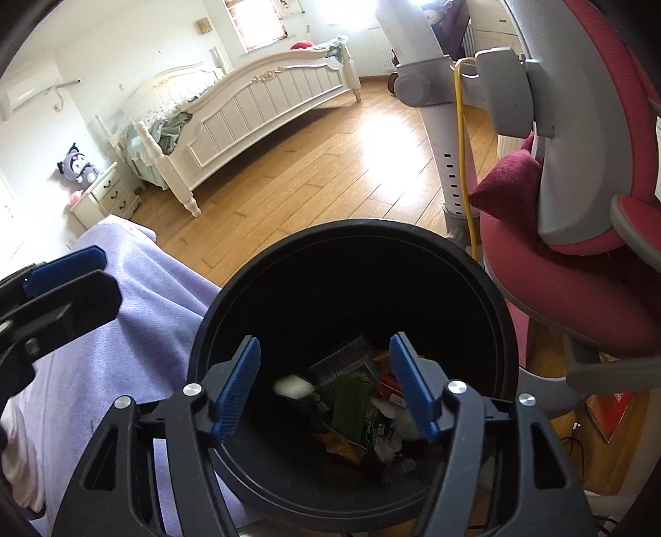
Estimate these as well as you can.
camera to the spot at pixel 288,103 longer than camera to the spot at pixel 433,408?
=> Yes
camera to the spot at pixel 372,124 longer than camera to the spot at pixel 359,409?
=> Yes
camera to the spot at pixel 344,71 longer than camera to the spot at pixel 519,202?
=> Yes
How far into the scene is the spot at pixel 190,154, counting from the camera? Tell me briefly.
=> Approximately 1.22 metres.
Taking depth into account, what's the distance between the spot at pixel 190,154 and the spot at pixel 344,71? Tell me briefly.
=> I get 1.60 metres.
